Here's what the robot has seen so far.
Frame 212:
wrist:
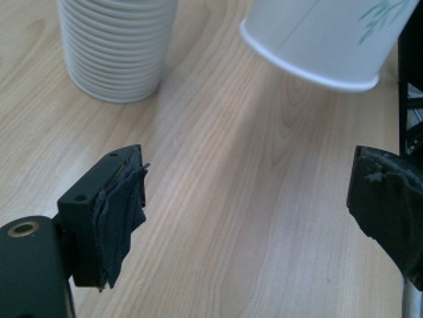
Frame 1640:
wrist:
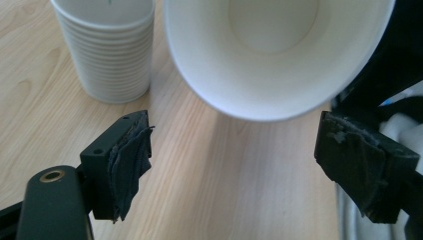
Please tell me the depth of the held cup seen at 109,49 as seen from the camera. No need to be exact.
16 centimetres
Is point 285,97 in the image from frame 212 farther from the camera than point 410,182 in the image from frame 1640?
yes
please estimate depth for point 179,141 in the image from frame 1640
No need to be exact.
22 centimetres
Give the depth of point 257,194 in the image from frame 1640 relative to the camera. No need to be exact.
22 centimetres
